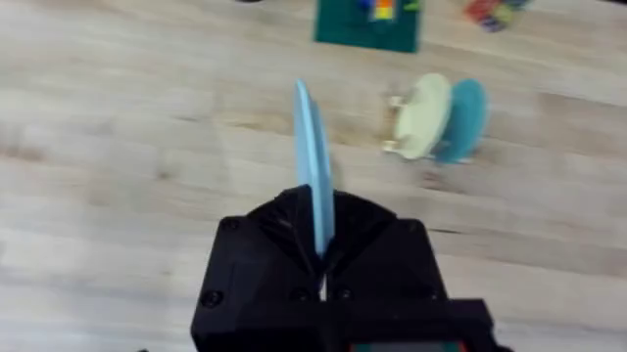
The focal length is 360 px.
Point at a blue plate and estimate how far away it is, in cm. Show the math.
Location: (460, 140)
Edge pixels: (453, 162), (476, 80)
Size in pixels = sqrt((476 - 453)**2 + (162 - 80)**2) = 85 px
Real size ~ 10.6 cm
Depth = focal length * real size / size in pixels = 360 * 10.6 / 85 = 44.9 cm
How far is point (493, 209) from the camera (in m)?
0.535
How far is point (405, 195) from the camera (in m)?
0.524
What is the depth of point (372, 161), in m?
0.525
